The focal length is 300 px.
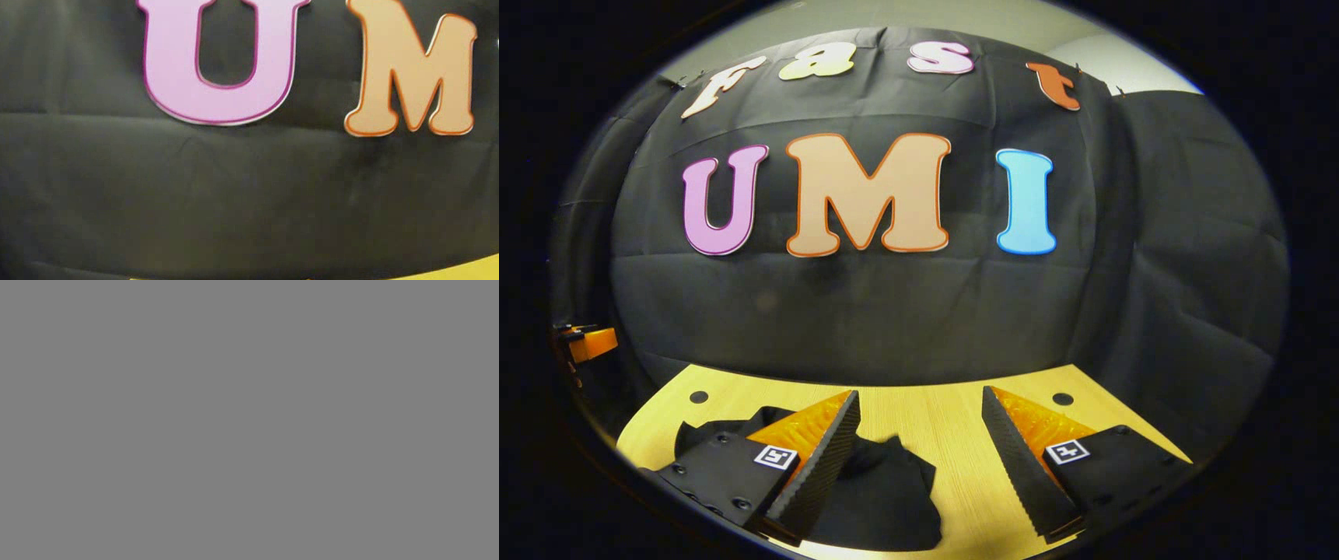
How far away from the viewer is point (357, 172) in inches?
19.50

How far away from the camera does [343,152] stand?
0.492 m

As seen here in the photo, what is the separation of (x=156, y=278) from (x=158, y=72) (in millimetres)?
435

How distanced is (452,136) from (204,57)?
20.49 inches

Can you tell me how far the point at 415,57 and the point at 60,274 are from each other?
858 millimetres

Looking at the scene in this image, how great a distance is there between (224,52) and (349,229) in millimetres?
433

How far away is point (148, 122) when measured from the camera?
474 millimetres

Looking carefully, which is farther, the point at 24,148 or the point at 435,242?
the point at 435,242

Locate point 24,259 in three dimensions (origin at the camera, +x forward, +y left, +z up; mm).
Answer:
(433, 484, -294)

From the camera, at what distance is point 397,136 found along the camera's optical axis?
1.609ft

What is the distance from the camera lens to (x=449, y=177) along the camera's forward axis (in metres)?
0.500

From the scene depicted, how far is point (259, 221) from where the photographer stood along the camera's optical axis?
0.490m

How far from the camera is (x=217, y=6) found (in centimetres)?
46.7

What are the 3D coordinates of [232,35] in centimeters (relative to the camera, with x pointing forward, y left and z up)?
(47.5, 2.8, 20.7)

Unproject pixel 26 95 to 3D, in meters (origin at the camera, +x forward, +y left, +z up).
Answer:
(0.447, 0.442, 0.108)

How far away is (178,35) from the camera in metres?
0.471

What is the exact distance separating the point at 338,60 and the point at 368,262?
0.450m

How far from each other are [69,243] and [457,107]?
831 mm

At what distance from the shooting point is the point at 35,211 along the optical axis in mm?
440
